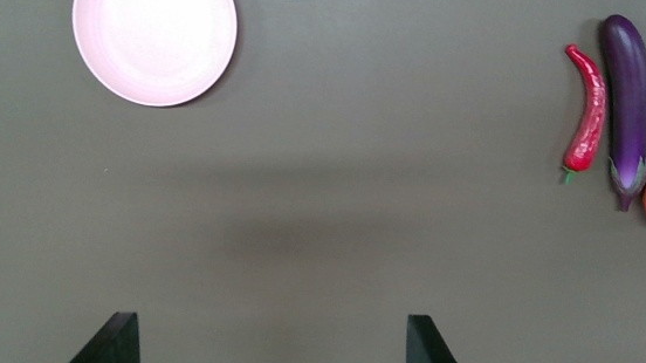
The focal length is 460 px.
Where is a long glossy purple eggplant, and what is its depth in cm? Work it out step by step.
Position in the image: (625, 56)
Edges: (623, 16), (636, 196)
Size in the image = √((636 - 623)² + (196 - 16)²) = 180 px
Physical size ≈ 22.4 cm
Distance = focal length · physical size / size in the image = 460 · 22.4 / 180 = 57.2 cm
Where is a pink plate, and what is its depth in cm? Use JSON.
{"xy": [155, 15], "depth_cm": 55.8}
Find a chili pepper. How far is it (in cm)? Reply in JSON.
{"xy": [582, 152], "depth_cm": 56.3}
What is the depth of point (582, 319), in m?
0.629
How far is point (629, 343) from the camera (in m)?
0.635
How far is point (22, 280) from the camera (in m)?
0.632
